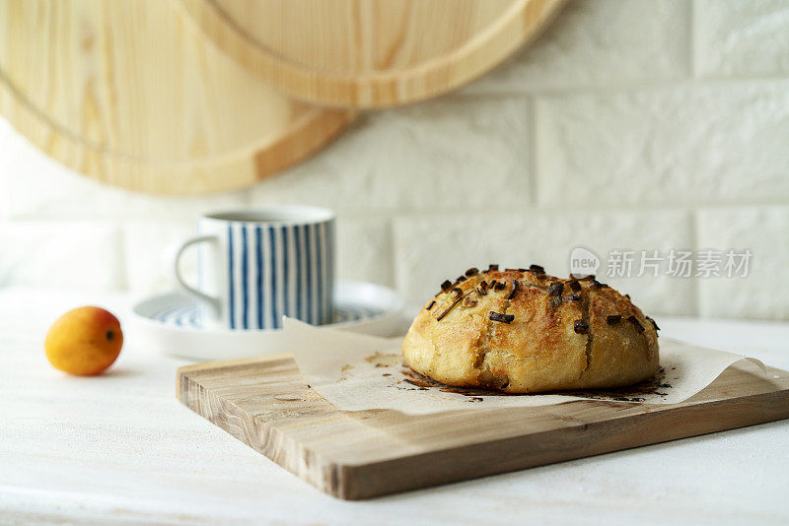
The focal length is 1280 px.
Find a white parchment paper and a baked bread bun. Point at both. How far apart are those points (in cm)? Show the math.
White parchment paper: at (413, 393), depth ≈ 62.9 cm
Baked bread bun: at (531, 334), depth ≈ 62.9 cm
Difference across the image ≈ 6.5 cm
Depth difference = 62.9 − 62.9 = 0.0 cm
Distance = √(difference across the image² + depth difference²) = √(6.5² + 0.0²) = 6.5 cm
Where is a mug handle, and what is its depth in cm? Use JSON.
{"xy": [183, 282], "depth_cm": 76.4}
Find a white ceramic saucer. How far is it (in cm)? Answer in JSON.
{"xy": [203, 343], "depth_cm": 74.5}
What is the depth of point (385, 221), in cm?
90.2
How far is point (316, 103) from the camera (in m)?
0.868
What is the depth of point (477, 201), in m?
0.886
